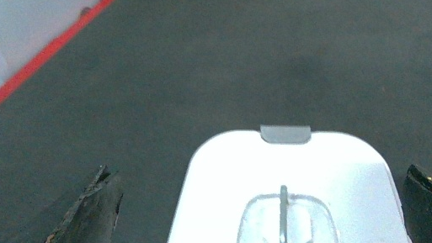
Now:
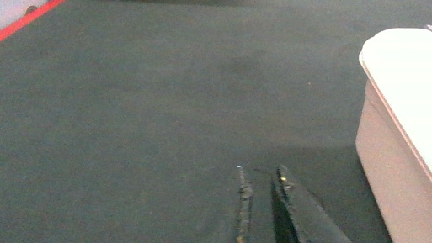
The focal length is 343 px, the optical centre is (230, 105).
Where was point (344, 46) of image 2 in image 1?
[422, 35]
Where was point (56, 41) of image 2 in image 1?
[109, 47]
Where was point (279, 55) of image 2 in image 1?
[344, 52]
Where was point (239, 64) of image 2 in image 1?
[300, 65]
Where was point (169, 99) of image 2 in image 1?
[225, 114]
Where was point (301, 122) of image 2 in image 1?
[376, 141]
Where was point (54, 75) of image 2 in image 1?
[108, 87]
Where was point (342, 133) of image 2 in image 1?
[428, 156]
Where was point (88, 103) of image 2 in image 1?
[142, 121]
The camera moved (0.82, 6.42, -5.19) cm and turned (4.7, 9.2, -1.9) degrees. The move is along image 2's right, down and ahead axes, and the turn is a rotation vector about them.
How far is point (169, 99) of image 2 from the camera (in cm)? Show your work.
In image 1: (225, 114)
Lens distortion: small
With the camera's turn undone = (225, 114) rotated by (-4.7, -9.2, 1.9) degrees = (168, 142)
Disparity in y = 142 - 99 = 43 px
Pixels from centre = 142 - 105 = 37 px
Depth = (focal length * move down - pixels from centre * move ahead) / disparity = (343 * 6.42 - 37 * (-5.19)) / 43 = (2202.06 - (-192.03)) / 43 = 2394.09 / 43 = 55.7 cm
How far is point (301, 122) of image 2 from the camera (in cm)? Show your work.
In image 1: (376, 141)
Lens distortion: small
With the camera's turn undone = (376, 141) rotated by (-4.7, -9.2, 1.9) degrees = (314, 171)
Disparity in y = 171 - 122 = 49 px
Pixels from centre = 171 - 105 = 66 px
Depth = (focal length * move down - pixels from centre * move ahead) / disparity = (343 * 6.42 - 66 * (-5.19)) / 49 = (2202.06 - (-342.54)) / 49 = 2544.6 / 49 = 51.9 cm
